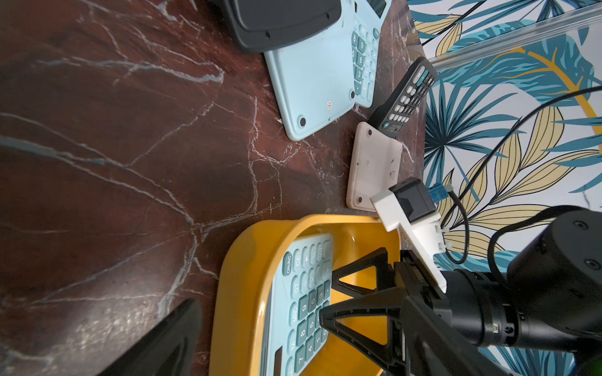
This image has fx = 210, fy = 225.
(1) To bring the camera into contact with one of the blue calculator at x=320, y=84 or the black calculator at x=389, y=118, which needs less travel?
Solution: the blue calculator
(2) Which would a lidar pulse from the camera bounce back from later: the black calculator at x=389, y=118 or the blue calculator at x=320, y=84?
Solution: the black calculator
